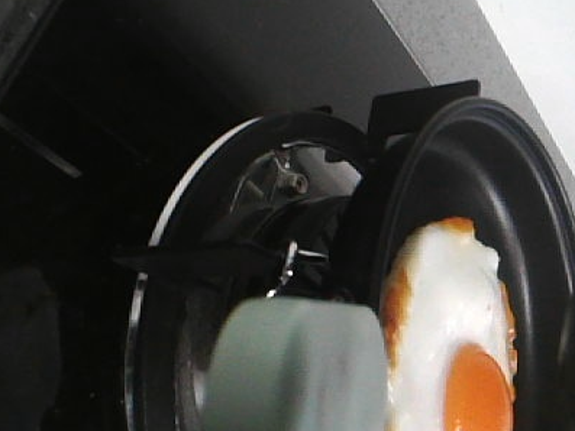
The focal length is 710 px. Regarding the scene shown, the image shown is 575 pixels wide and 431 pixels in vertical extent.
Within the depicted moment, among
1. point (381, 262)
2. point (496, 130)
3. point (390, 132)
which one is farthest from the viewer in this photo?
point (390, 132)

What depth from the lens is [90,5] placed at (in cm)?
22.1

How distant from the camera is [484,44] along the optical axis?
46.5 cm

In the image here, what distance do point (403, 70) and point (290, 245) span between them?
219mm

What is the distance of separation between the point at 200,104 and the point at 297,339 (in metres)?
0.162

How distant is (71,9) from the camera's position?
0.707 ft

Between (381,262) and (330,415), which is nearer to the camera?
(330,415)

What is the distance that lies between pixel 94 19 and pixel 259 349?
0.151 m

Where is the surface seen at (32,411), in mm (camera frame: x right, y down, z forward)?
(-33, 26, 98)

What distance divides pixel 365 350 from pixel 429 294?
8.6cm

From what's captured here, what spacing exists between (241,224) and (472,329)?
0.279 feet

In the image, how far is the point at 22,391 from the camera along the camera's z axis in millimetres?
95

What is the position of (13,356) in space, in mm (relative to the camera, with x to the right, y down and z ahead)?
(-34, 17, 92)

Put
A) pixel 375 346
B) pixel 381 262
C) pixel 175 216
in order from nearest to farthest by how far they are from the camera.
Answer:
pixel 375 346 → pixel 381 262 → pixel 175 216

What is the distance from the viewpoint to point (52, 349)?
102mm

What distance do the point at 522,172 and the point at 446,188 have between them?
0.035 m

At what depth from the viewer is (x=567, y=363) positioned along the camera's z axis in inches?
3.95

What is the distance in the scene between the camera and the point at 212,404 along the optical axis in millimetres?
105

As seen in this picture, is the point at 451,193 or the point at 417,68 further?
the point at 417,68

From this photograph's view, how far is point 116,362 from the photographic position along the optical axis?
0.218 metres

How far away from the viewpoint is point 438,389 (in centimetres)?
21.9

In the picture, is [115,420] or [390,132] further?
[390,132]

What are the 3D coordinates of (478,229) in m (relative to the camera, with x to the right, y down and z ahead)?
(0.076, 0.006, 0.279)
